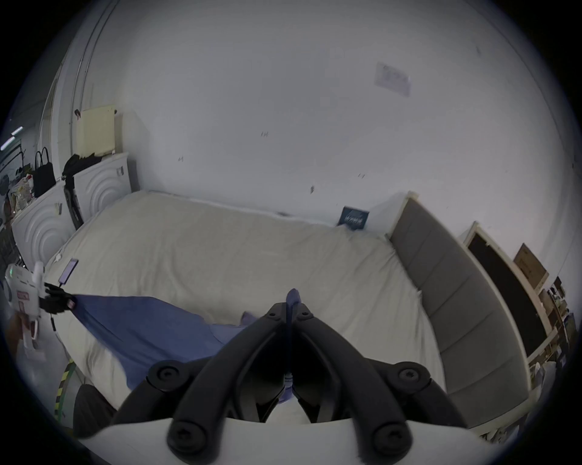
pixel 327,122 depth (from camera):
81.9 centimetres
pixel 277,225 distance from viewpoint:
95.2 centimetres
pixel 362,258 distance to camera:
80.8 centimetres
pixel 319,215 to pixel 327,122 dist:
58.5 centimetres
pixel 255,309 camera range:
50.6 centimetres
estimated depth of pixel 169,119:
88.0 centimetres
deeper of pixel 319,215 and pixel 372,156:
pixel 319,215
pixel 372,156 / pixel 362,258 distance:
58.8 centimetres
